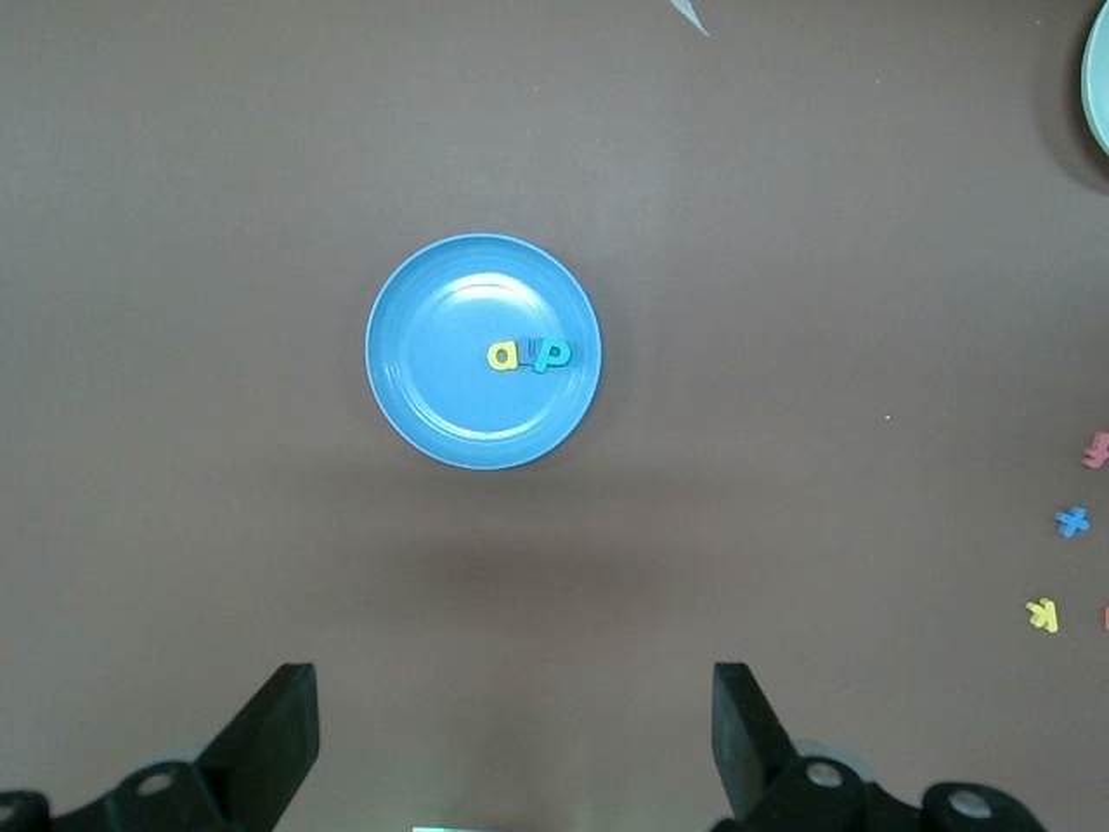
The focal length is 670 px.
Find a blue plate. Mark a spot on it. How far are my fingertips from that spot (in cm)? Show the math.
Where the fingertips would meet: pixel (517, 677), depth ≈ 16.4 cm
Blue plate: pixel (449, 382), depth ≈ 58.3 cm
Ahead = object depth - fingertip depth = 58.3 - 16.4 = 41.9 cm
Right of the fingertips ≈ -8.5 cm
Down from the fingertips ≈ -9.8 cm
Straight-line distance = √(ahead² + right² + down²) = √(41.9² + (-8.5)² + (-9.8)²) = 43.9 cm
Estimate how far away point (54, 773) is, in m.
0.64
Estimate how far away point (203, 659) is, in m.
0.63
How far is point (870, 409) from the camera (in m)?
0.60
